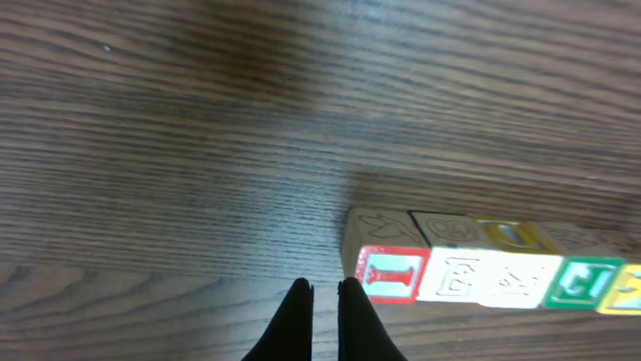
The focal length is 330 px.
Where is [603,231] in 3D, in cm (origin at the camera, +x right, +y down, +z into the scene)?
(14.8, 2.6, 16.9)

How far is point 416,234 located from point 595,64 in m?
0.103

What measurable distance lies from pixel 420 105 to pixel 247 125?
7.3 centimetres

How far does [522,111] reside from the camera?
0.141 metres

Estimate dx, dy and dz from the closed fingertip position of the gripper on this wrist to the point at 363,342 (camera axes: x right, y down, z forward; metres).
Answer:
(0.009, -0.004, -0.035)

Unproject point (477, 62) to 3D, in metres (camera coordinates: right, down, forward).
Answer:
(0.063, -0.048, 0.131)

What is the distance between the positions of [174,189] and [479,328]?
19.0 cm

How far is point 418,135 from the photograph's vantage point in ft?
0.467

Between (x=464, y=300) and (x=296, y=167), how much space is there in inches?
3.75

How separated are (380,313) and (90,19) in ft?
0.624

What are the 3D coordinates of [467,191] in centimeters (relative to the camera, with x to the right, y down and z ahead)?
(7.0, 0.5, 15.6)

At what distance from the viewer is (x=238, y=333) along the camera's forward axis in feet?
0.604

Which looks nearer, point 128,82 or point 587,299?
point 128,82

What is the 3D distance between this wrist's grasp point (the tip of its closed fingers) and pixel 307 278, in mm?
78

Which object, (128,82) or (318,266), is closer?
(128,82)

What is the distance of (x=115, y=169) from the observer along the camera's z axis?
0.139 meters

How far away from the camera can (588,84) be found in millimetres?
138

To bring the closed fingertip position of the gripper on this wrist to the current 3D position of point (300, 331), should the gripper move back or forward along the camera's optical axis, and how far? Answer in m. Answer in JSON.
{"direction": "back", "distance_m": 0.030}

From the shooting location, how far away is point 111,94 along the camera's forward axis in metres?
0.126

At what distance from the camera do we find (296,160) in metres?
0.143

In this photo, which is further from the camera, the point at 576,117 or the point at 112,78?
the point at 576,117

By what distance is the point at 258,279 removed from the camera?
0.555 feet

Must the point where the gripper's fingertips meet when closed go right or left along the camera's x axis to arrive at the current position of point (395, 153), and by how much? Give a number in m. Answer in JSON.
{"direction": "right", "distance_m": 0.034}

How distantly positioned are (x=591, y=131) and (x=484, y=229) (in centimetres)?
6.6

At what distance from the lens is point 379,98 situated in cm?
13.5
